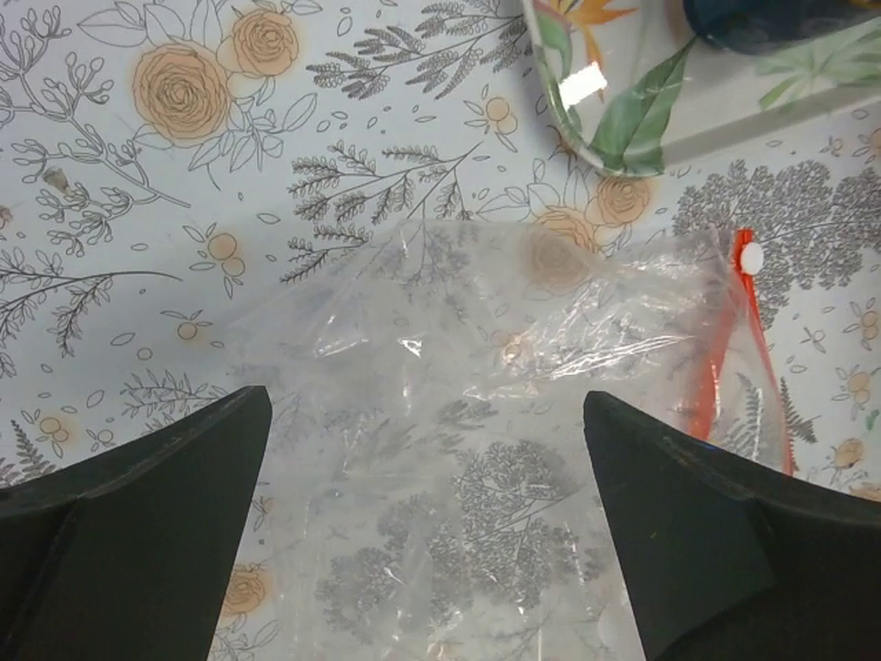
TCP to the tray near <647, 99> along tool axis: 16.2cm
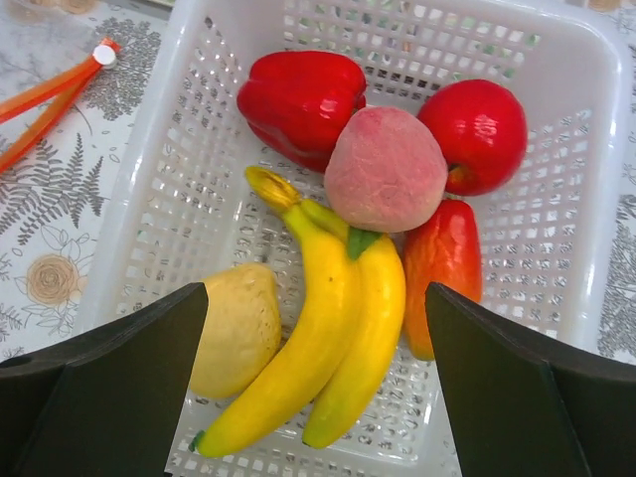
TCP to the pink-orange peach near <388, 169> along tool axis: 8.8cm
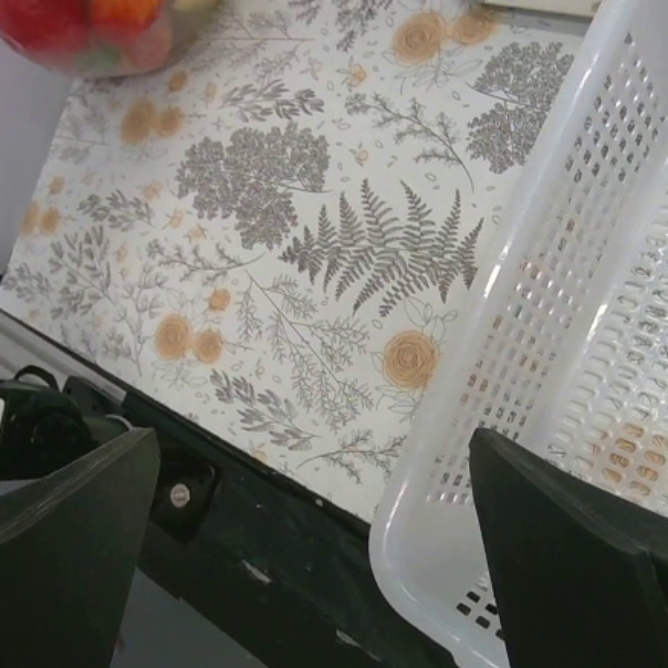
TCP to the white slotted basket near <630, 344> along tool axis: 15.1cm
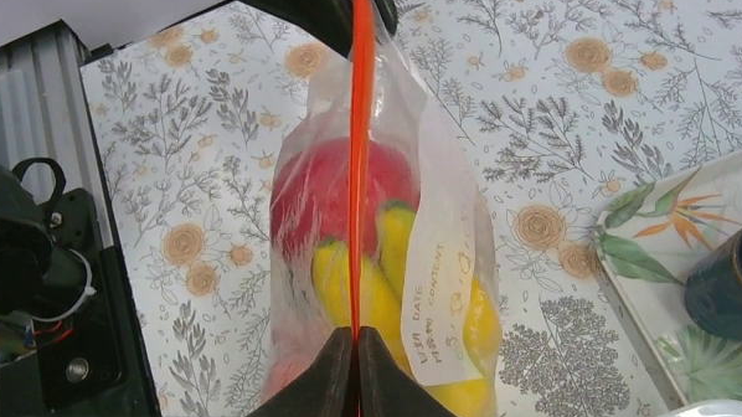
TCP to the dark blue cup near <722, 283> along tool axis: 10.4cm
